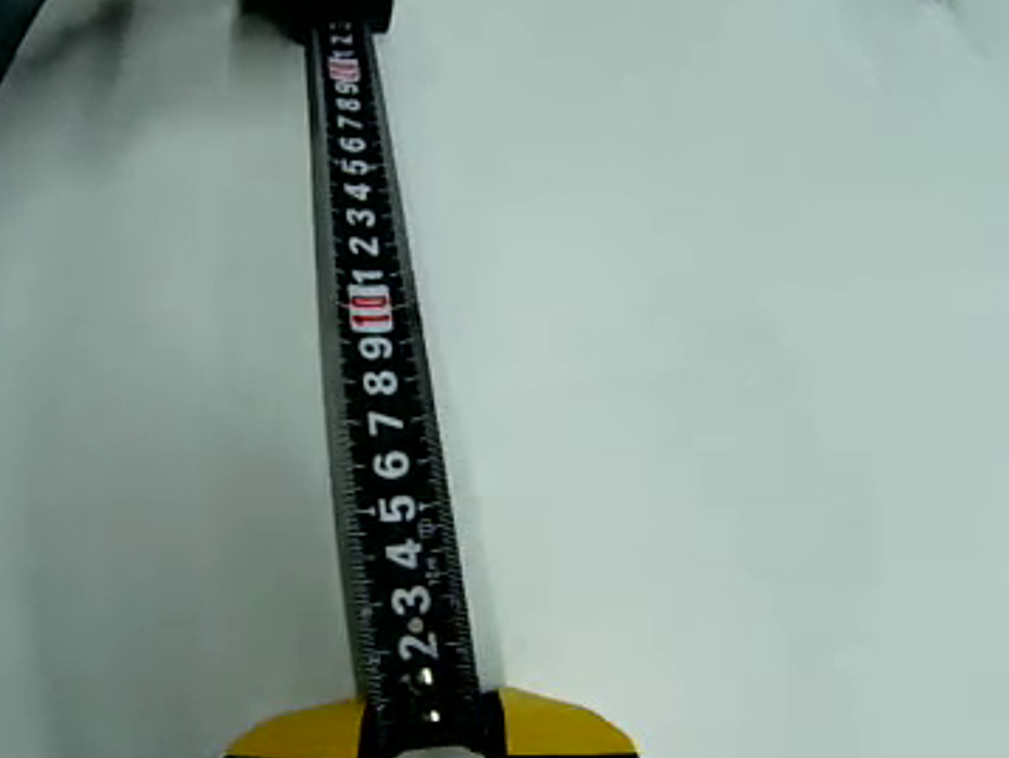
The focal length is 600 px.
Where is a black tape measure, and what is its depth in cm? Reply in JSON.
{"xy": [398, 531], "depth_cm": 11.8}
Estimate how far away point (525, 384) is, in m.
0.150
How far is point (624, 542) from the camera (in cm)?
13.7
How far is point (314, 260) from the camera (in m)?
0.164
